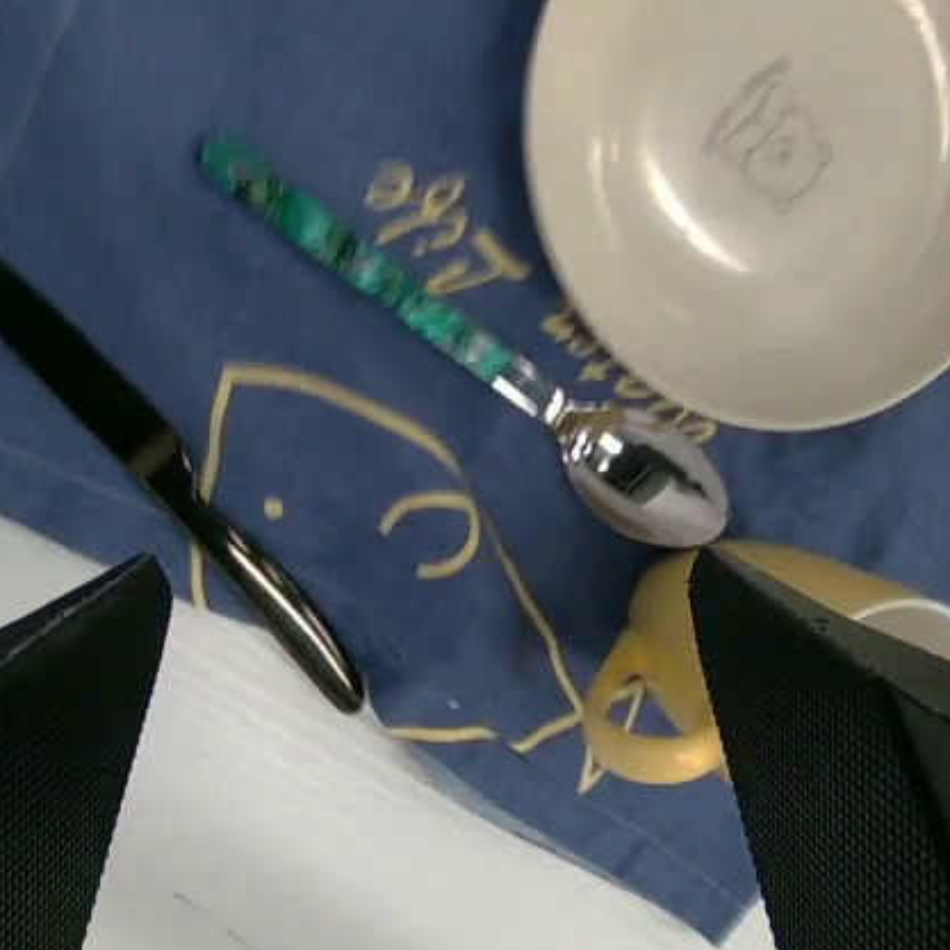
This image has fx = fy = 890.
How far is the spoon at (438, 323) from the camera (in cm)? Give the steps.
Real size ≈ 21.4 cm
Edges: (204, 148), (718, 533)
Apparent size = √((718 - 204)² + (533 - 148)²) = 642 px
Distance from the camera = focal length × real size / apparent size = 890 × 21.4 / 642 = 29.7 cm
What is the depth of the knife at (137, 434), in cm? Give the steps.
Real size ≈ 2.0 cm
Edges: (114, 456), (161, 413)
Apparent size = √((161 - 114)² + (456 - 413)²) = 64 px
Distance from the camera = focal length × real size / apparent size = 890 × 2.0 / 64 = 27.8 cm
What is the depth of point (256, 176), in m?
0.275
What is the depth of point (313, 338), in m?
0.280
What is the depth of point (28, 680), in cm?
9.8
